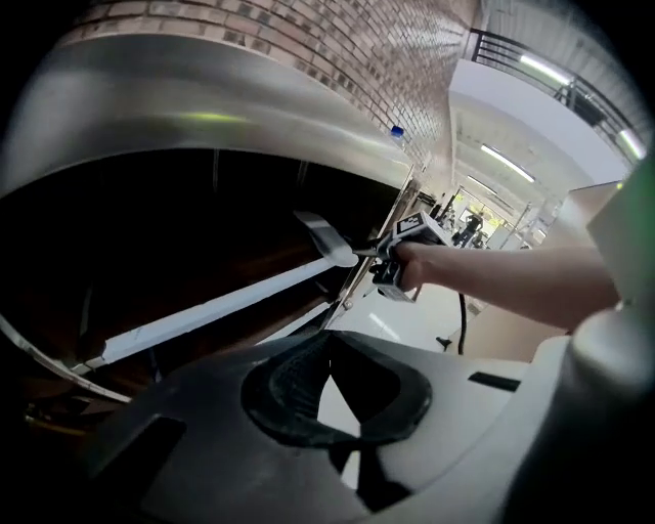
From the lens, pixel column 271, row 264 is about 13.1 inches away.
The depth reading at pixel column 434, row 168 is 92.8 inches.
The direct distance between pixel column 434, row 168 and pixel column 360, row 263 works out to 123.3 inches.
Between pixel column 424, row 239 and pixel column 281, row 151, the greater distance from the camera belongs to pixel column 424, row 239.
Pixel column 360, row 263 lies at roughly 22.1 inches from the camera.
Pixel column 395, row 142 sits 12.6 inches from the camera.
